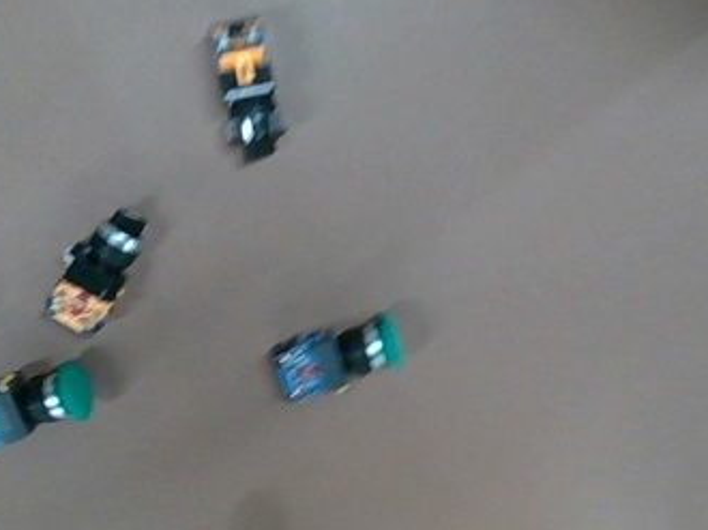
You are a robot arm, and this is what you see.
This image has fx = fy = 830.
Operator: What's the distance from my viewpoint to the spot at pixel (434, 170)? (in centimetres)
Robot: It's roughly 52.7 centimetres from the lens.
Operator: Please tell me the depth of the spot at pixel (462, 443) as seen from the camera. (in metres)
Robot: About 0.572 metres.
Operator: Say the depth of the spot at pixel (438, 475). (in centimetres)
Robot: Roughly 57.6 centimetres.
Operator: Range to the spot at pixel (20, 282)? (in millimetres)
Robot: I'd estimate 511 millimetres.
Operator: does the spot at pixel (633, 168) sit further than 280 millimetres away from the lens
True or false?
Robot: True.
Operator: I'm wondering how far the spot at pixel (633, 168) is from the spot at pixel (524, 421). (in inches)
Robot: I'd say 7.3 inches.
